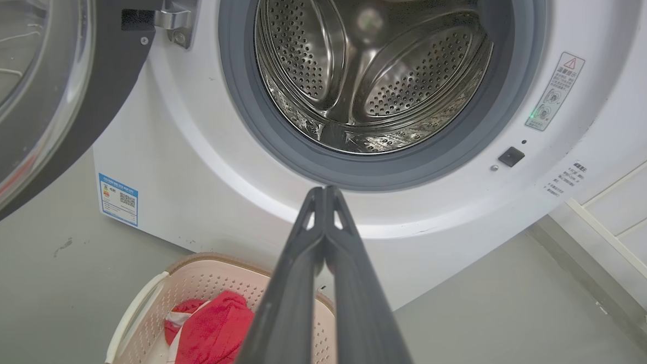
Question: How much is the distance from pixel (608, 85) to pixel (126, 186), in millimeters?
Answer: 655

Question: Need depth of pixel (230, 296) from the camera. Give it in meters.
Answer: 0.472

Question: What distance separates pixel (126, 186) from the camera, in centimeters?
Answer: 45.0

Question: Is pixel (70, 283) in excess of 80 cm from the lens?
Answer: No.

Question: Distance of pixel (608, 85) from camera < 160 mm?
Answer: No.

